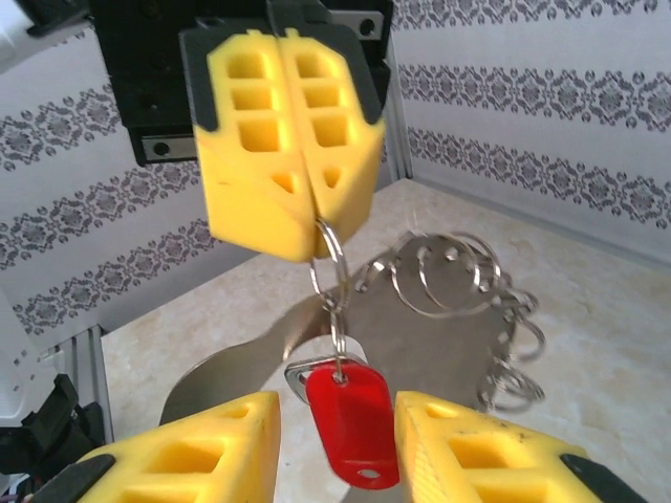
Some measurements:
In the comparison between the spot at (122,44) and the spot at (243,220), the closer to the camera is the spot at (243,220).
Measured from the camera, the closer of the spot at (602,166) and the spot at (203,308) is the spot at (602,166).
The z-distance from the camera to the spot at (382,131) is 11 cm.
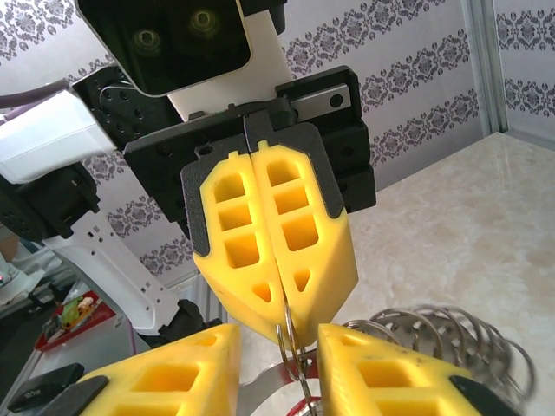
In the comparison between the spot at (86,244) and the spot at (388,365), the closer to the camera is the spot at (388,365).
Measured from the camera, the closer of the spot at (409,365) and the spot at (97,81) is the spot at (409,365).
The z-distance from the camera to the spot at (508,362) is 39 cm.
